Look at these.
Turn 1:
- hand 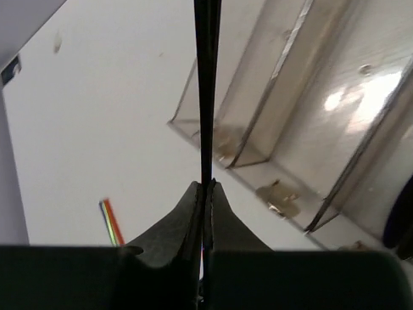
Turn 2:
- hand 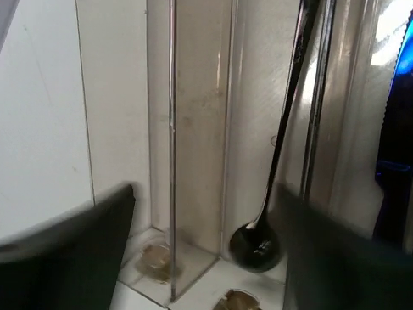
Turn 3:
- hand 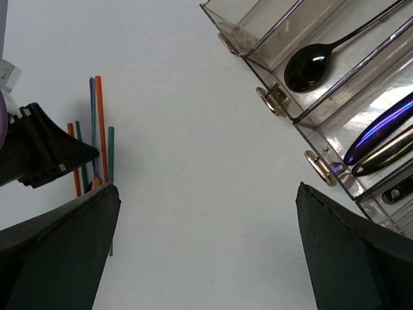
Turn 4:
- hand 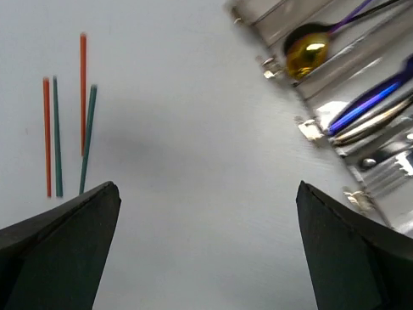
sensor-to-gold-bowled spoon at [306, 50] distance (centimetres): 35.2
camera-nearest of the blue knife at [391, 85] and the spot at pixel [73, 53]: blue knife at [391, 85]
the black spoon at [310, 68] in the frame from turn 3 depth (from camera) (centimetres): 31.9
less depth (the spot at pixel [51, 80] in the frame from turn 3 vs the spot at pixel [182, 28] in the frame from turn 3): spot at pixel [182, 28] in the frame from turn 3
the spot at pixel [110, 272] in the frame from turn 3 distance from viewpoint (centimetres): 49.1
